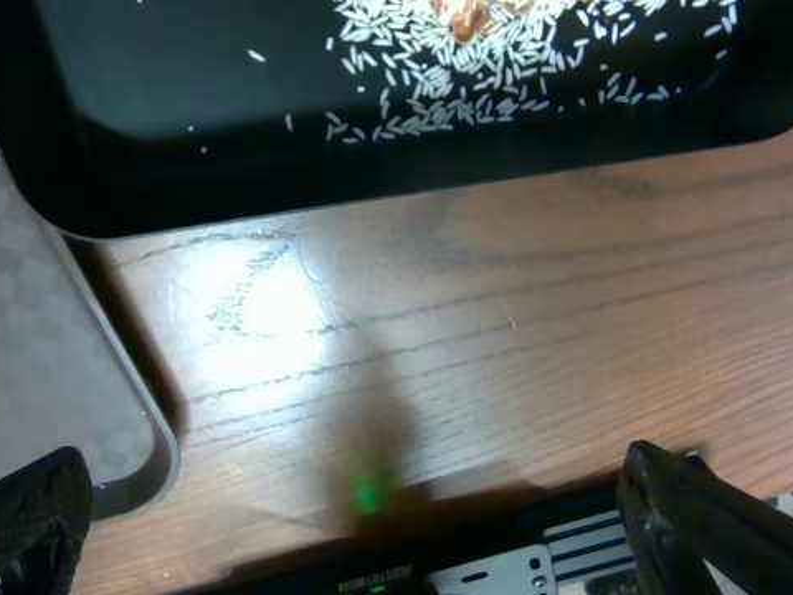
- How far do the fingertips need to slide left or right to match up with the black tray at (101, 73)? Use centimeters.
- 8.7 cm to the left
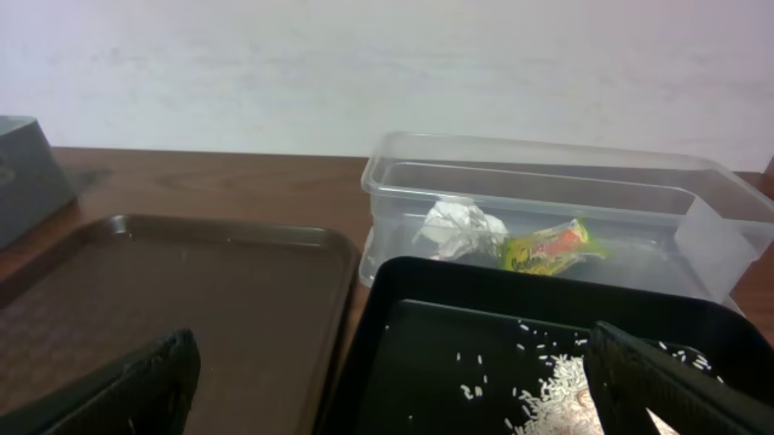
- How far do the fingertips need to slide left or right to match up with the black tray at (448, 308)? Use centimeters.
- 5.4 cm to the right
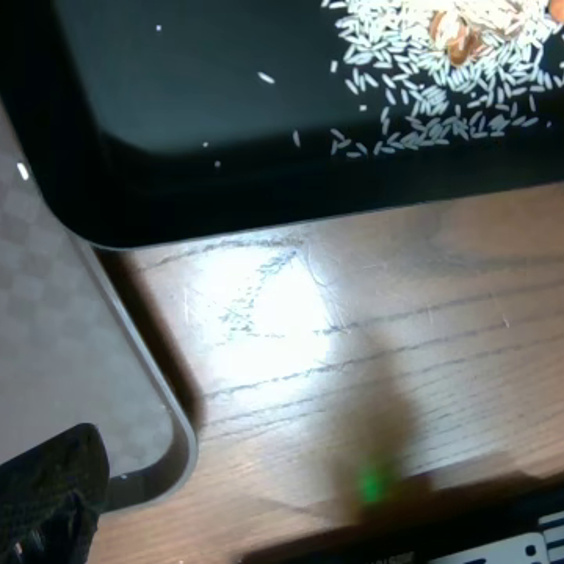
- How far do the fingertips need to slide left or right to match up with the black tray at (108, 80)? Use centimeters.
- 9.2 cm to the left
